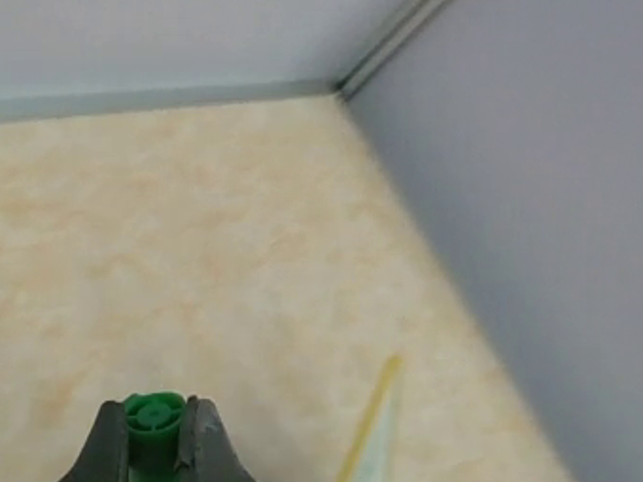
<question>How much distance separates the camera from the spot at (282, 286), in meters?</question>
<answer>Around 0.803 m.</answer>
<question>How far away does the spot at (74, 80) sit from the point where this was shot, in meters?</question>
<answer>Around 0.745 m.</answer>
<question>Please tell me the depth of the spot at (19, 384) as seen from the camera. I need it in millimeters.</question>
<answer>Around 565 mm.</answer>
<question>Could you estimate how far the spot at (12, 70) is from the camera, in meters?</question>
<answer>Around 0.682 m.</answer>
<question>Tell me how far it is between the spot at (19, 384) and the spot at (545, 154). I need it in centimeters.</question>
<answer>Around 63.6 cm.</answer>
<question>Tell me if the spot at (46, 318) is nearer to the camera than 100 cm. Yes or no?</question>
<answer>Yes.</answer>
